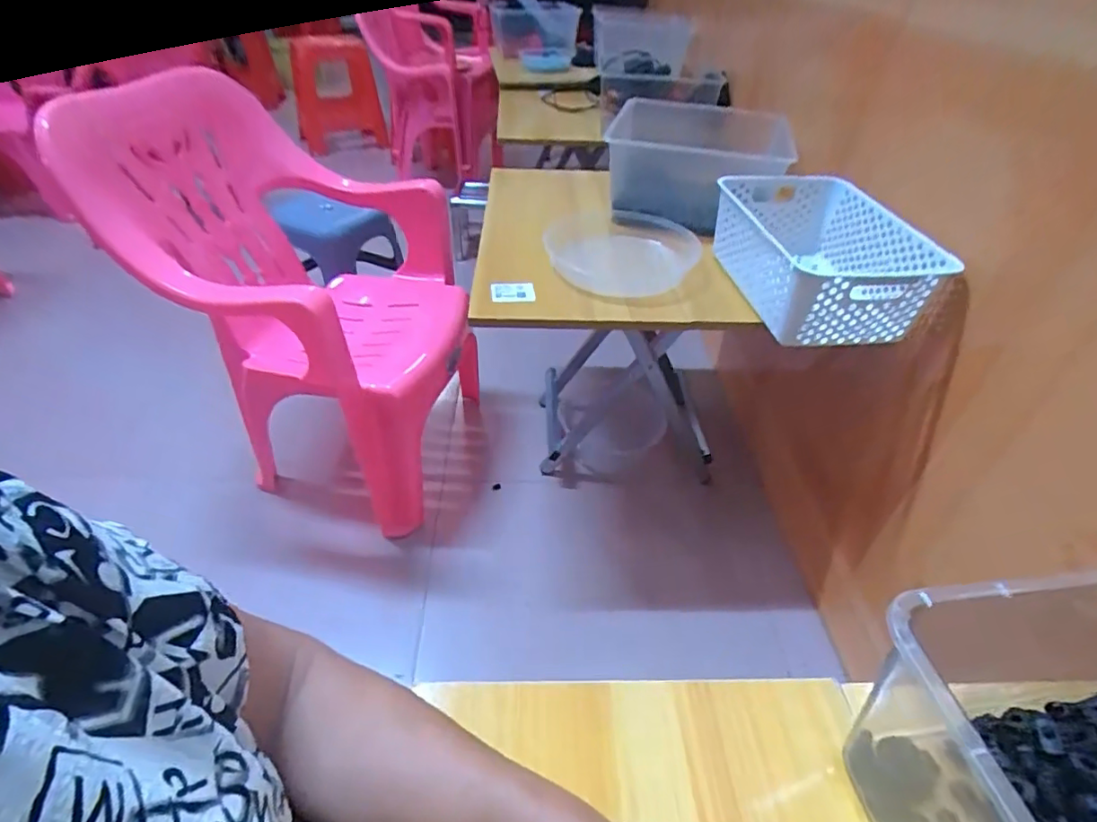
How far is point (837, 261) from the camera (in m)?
0.73
